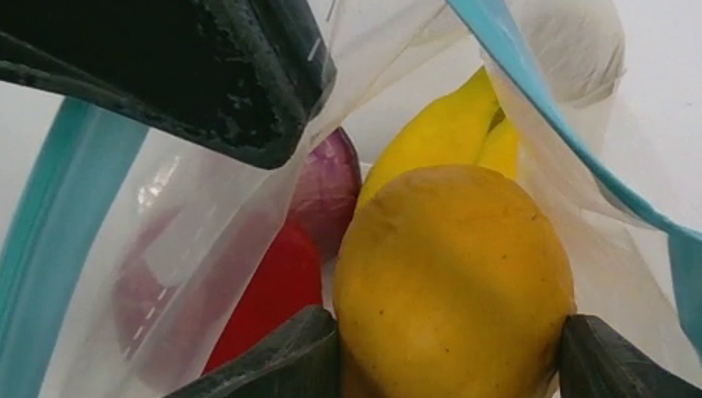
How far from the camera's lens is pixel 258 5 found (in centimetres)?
9.8

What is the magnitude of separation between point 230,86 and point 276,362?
4.3 centimetres

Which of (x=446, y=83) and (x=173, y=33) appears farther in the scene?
(x=446, y=83)

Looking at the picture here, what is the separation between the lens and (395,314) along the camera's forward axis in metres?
0.127

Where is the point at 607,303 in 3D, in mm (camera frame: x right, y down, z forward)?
(122, 49, 303)

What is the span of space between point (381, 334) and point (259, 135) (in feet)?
0.152

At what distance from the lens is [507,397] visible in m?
0.124

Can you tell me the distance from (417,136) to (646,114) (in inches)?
5.55

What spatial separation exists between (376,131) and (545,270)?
0.728 ft

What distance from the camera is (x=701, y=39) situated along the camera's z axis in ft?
1.169

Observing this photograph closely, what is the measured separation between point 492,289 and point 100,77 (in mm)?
74

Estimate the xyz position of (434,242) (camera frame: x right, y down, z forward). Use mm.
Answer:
(17, 9, 131)

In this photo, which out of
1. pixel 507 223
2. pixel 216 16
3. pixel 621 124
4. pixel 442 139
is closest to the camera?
pixel 216 16

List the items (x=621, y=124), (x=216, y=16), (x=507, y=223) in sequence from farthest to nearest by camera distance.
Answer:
1. (x=621, y=124)
2. (x=507, y=223)
3. (x=216, y=16)

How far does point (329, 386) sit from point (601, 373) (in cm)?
5.5

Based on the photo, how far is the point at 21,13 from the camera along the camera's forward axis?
9.5cm

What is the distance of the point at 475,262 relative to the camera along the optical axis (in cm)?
12.8

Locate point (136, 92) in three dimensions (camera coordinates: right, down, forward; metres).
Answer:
(-0.029, -0.015, 0.101)

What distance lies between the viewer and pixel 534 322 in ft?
0.415

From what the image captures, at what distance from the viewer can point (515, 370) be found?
124 millimetres

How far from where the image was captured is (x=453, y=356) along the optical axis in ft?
0.404

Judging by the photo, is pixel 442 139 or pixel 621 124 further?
pixel 621 124
